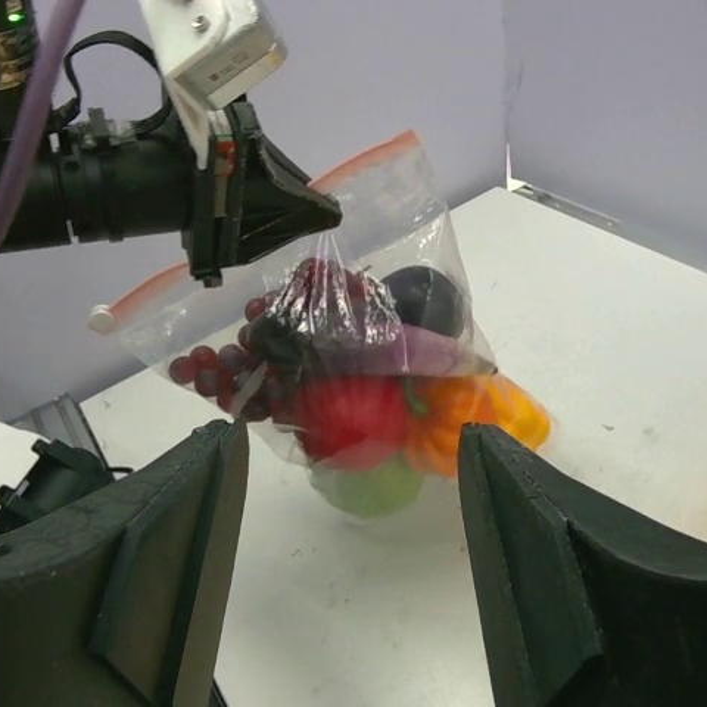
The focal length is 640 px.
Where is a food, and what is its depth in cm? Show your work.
Position in the image: (348, 408)
Edge pixels: (295, 424), (407, 424)
Span in pixels = 407 − 295 = 112 px
True span ≈ 7.7 cm
Depth = focal length × true span ÷ span in pixels = 640 × 7.7 ÷ 112 = 44.0 cm
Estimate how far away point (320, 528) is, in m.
0.59
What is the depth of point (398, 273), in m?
0.40
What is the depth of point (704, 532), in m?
0.52
